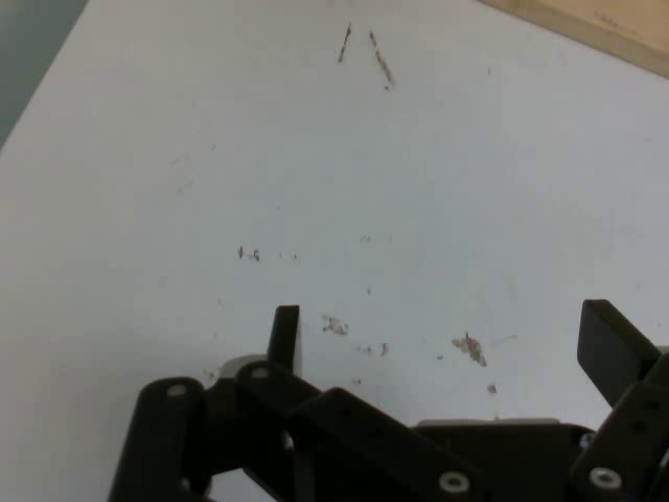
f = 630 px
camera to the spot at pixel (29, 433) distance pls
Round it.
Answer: 23cm or so.
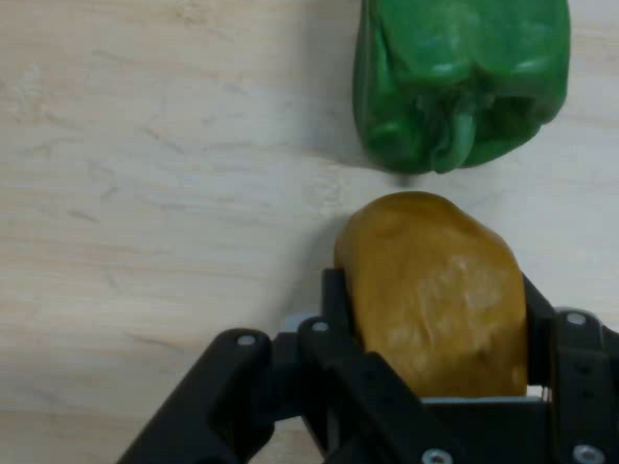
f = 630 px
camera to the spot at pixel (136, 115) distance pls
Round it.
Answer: 21cm or so.
